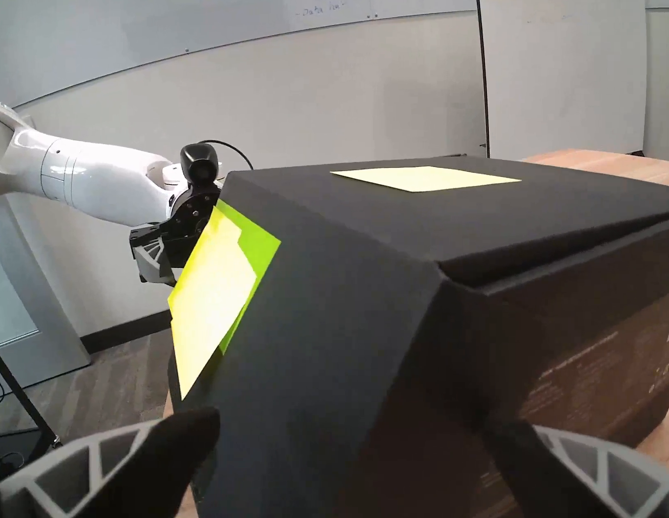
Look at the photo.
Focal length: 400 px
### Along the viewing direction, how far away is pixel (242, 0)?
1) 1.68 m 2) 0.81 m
1

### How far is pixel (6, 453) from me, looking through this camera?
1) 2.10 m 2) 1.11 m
2

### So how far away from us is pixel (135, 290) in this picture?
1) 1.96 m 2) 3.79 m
1

